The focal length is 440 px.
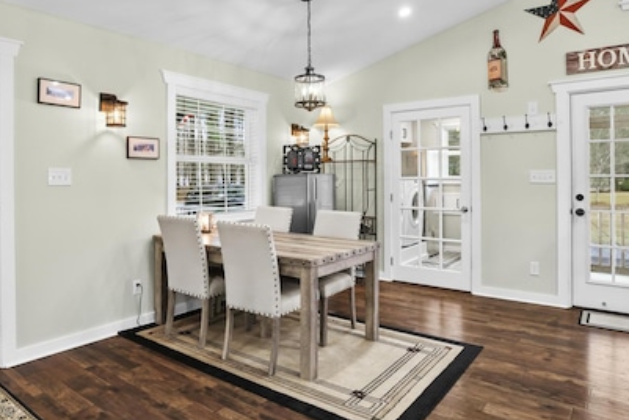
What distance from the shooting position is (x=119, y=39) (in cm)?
331

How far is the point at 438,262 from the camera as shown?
5.10 metres

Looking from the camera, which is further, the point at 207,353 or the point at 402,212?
the point at 402,212

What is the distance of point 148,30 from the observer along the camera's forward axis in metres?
3.40

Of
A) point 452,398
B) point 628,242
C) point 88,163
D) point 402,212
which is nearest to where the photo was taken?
point 452,398

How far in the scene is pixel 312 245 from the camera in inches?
130

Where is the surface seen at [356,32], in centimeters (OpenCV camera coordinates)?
(41, -180, 442)

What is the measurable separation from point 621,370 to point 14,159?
13.6ft

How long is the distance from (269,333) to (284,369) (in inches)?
25.2

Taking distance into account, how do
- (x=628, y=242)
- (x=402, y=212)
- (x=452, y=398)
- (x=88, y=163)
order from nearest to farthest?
(x=452, y=398), (x=88, y=163), (x=628, y=242), (x=402, y=212)

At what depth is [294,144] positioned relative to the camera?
17.8 ft

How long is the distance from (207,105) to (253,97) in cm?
63

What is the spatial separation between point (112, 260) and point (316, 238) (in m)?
1.64

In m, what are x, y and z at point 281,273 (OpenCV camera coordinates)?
(-0.22, 0.40, 2.84)

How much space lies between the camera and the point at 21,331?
9.23 ft

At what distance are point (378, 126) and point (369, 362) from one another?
300 centimetres

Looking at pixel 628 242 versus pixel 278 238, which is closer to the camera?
pixel 278 238

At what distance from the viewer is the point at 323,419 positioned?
2.37 metres

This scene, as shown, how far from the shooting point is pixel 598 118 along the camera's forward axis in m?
4.27

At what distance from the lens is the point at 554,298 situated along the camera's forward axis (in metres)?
4.50

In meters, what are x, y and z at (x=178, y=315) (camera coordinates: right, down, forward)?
(-1.25, 0.95, 3.93)

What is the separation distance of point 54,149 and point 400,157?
3640 mm

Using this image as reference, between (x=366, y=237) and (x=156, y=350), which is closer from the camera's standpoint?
(x=156, y=350)
